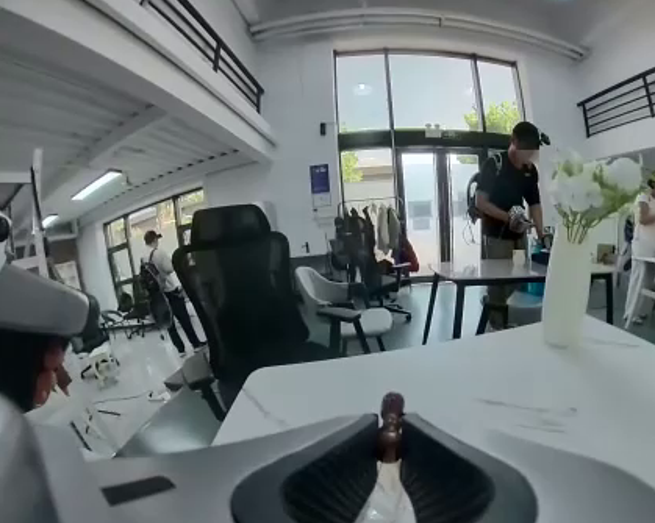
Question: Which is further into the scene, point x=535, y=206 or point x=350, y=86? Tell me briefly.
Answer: The more distant is point x=350, y=86.

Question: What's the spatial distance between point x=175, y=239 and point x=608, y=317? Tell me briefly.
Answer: 6.18 m

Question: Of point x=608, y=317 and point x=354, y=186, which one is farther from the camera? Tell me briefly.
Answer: The more distant is point x=354, y=186.

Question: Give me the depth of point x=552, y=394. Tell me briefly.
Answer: I'd estimate 0.17 m.

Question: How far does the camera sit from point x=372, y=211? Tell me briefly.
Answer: 3.62 m or so.

